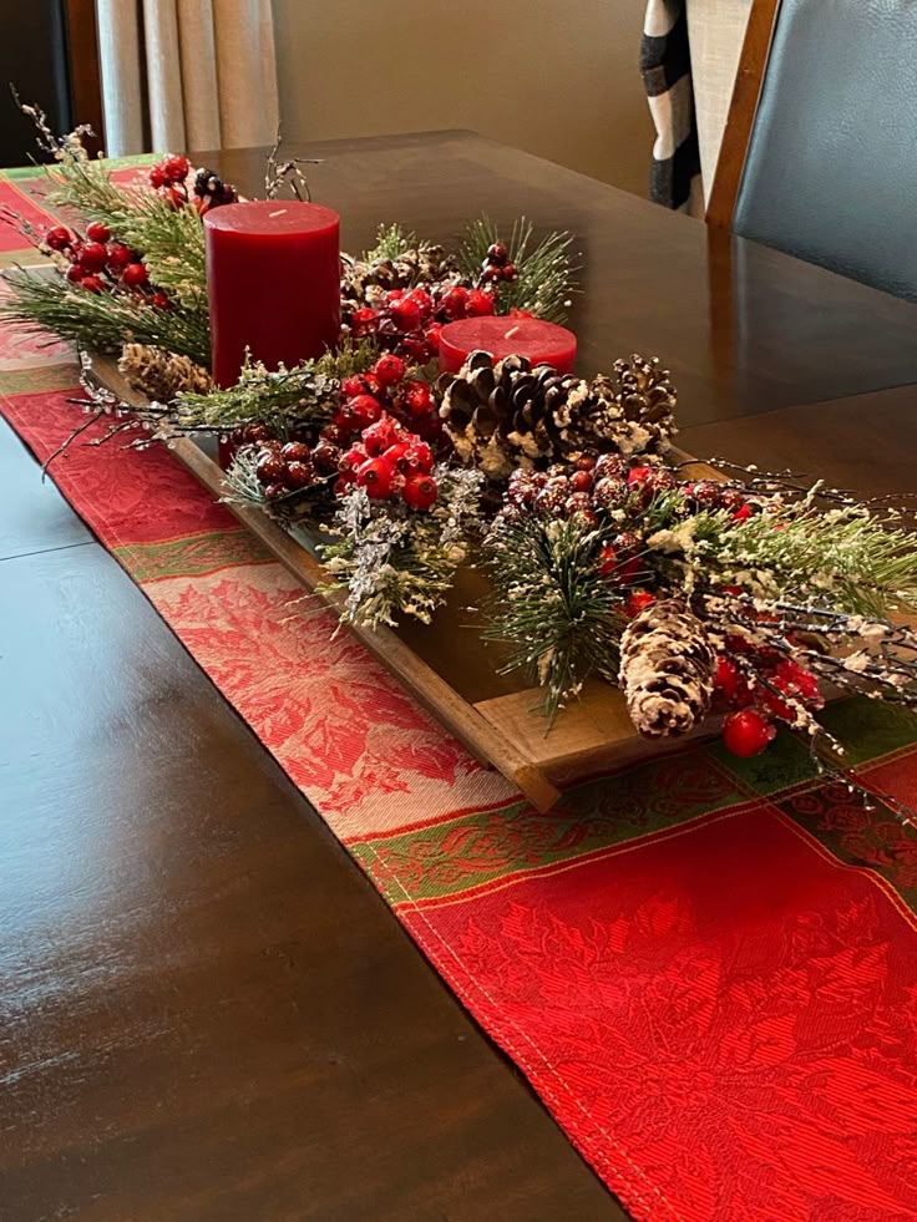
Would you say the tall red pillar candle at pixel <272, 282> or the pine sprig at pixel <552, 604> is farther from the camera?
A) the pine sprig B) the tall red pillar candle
B
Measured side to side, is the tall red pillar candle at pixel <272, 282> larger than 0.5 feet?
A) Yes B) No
B
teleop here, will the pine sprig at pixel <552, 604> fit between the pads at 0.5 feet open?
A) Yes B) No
A
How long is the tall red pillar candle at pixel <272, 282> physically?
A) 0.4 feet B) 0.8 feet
A
